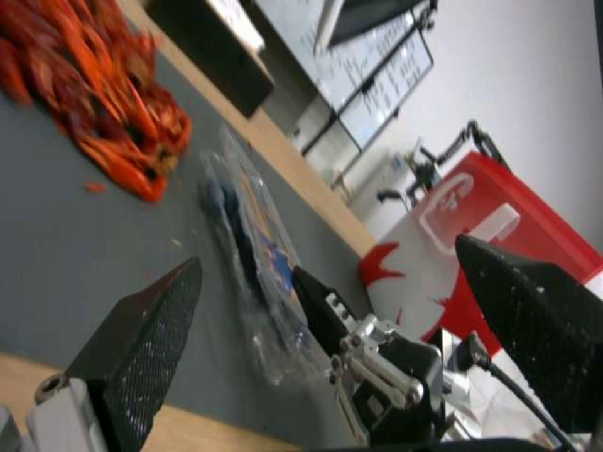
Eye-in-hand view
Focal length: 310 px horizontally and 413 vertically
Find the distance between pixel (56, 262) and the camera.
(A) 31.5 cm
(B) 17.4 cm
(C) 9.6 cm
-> B
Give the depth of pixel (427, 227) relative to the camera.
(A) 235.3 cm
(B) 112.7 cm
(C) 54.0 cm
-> C
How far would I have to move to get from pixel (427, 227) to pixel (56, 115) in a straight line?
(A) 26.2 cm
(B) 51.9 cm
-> B
